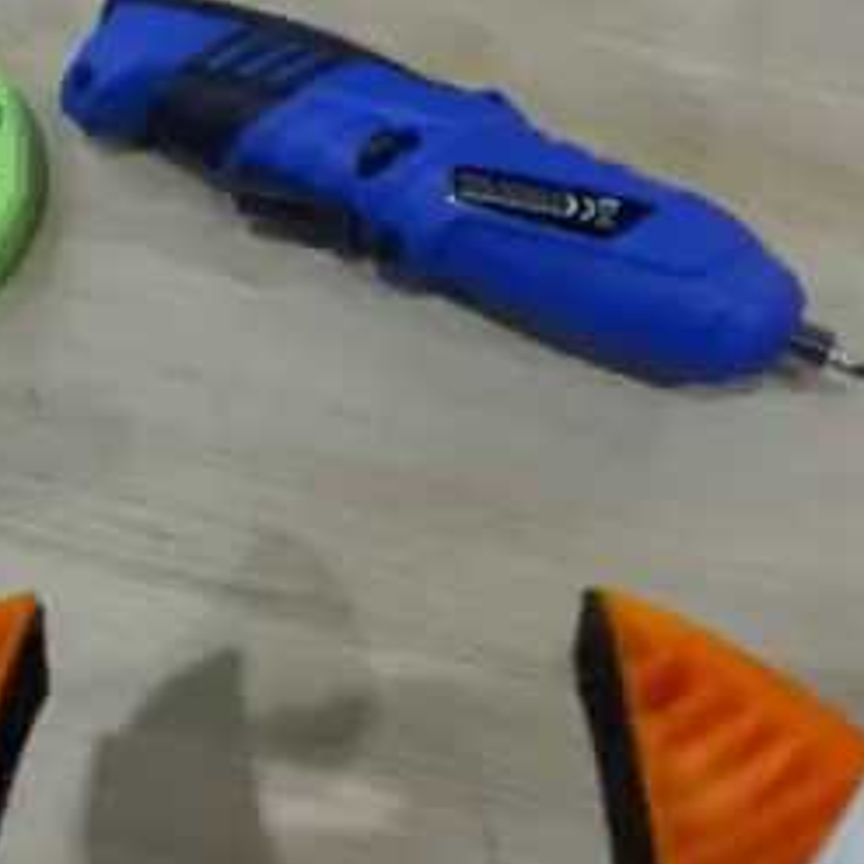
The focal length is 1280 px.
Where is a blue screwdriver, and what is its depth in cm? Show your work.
Pixel: (386, 166)
Edges: (90, 42), (844, 350)
Size in the image = sqrt((844 - 90)^2 + (350 - 42)^2) = 814 px
Actual size: about 22.3 cm
Distance from the camera = focal length * actual size / size in the image = 1280 * 22.3 / 814 = 35.1 cm
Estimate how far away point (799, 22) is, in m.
0.37
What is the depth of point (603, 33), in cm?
37.4
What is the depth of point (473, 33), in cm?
37.5
